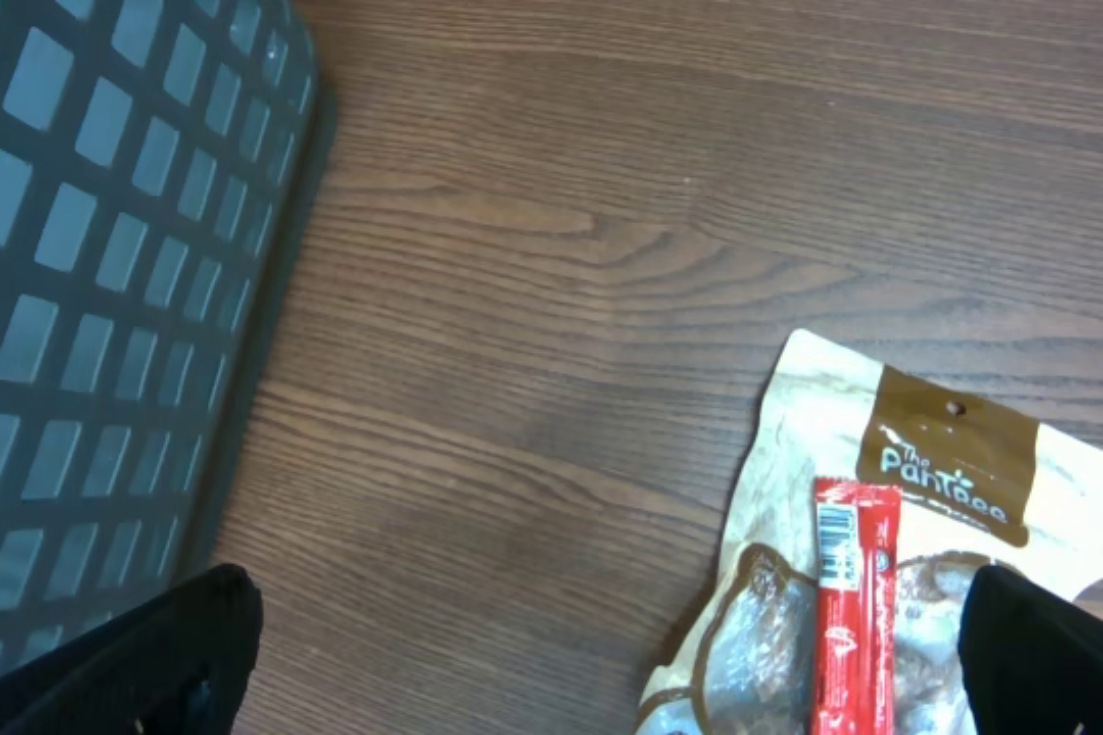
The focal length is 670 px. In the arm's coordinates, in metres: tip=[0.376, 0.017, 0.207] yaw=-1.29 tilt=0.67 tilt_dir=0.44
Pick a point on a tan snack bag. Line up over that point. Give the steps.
Tan snack bag: at (1018, 497)
Going straight down, the gripper lands at: (655, 540)
Error right in the image ≈ 0.150 m
Error up in the image ≈ 0.020 m
Image right, in the arm's axes = (cos(yaw), sin(yaw)) = (cos(-1.29), sin(-1.29)) = (0.277, -0.961)
Image up, in the arm's axes = (-sin(yaw), cos(yaw)) = (0.961, 0.277)
Move = error right * image right + error up * image up = 0.150 * (0.277, -0.961) + 0.020 * (0.961, 0.277) = (0.061, -0.139) m
New position = tip + move = (0.376, 0.017) + (0.061, -0.139) = (0.437, -0.122) m
Length of the move = sqrt(0.061^2 + (-0.139)^2) = 0.152 m
Already lined up (within 0.02 m)? 0.152 >= 0.02, so no
